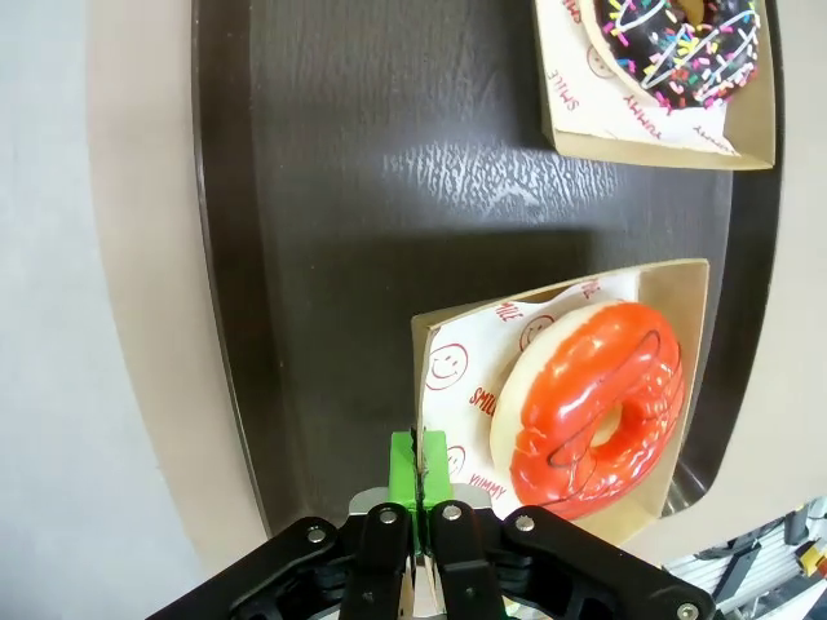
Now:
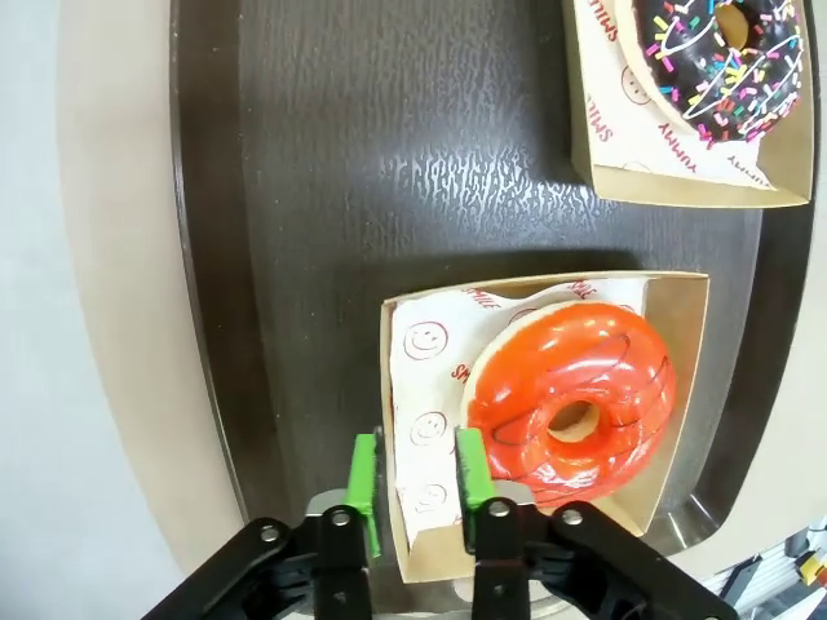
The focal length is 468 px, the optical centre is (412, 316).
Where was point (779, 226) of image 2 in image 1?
[749, 192]
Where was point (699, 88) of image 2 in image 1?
[653, 59]
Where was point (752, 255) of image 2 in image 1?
[724, 220]
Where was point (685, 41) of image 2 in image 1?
[637, 18]
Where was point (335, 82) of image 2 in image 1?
[332, 62]
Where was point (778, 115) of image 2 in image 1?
[734, 84]
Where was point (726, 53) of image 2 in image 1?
[678, 28]
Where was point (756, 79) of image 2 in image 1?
[709, 50]
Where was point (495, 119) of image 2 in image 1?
[472, 92]
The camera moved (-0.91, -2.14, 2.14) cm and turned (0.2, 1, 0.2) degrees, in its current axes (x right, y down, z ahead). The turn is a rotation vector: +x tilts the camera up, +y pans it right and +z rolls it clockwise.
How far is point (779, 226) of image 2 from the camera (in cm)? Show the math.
Match in image 1: (749, 192)
Lens distortion: too large to triangulate
Depth ≈ 18.7 cm
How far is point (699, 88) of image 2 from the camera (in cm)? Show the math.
Match in image 1: (653, 59)
Lens distortion: too large to triangulate
Depth ≈ 13.2 cm
